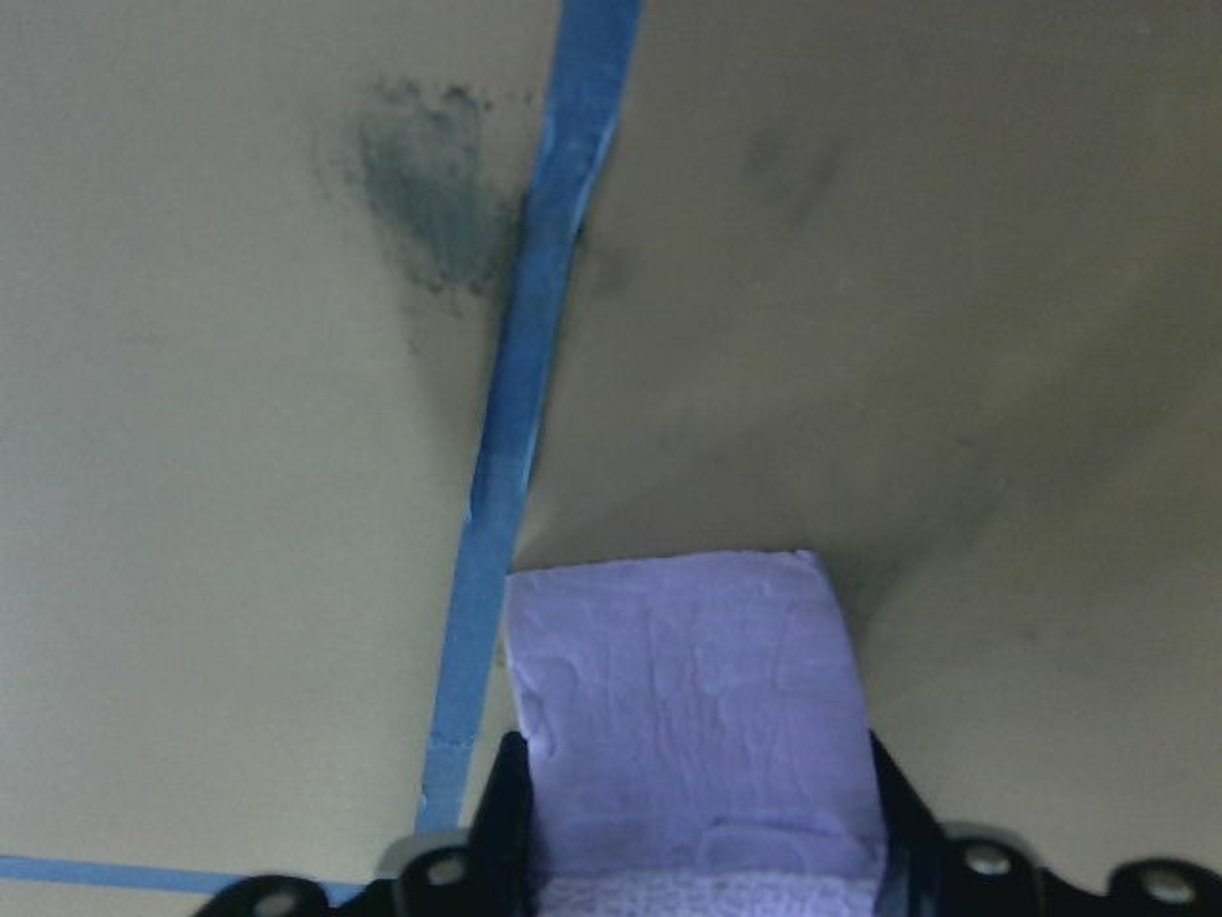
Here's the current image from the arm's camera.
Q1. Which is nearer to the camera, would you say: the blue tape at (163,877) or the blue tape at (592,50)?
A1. The blue tape at (592,50)

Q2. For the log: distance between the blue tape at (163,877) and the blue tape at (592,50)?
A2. About 215 mm

